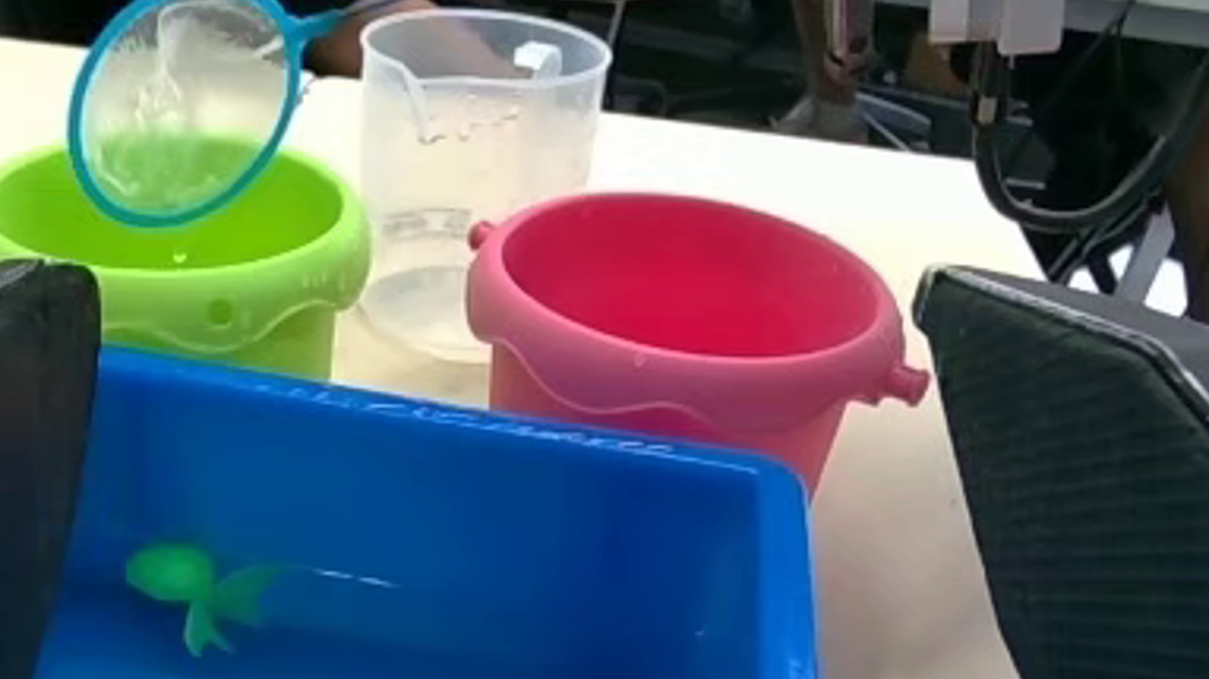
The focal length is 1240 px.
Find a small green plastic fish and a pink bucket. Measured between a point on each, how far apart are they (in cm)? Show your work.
Small green plastic fish: pixel (181, 576), depth ≈ 30.2 cm
Pink bucket: pixel (629, 311), depth ≈ 37.4 cm
Offset in the image plane ≈ 14.0 cm
Depth offset = 37.4 - 30.2 = 7.2 cm
Total distance = √(offset in the image plane² + depth offset²) = √(14.0² + 7.2²) = 15.7 cm
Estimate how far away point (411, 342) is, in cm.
46.2
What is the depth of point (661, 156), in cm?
65.9
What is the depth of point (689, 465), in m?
0.269
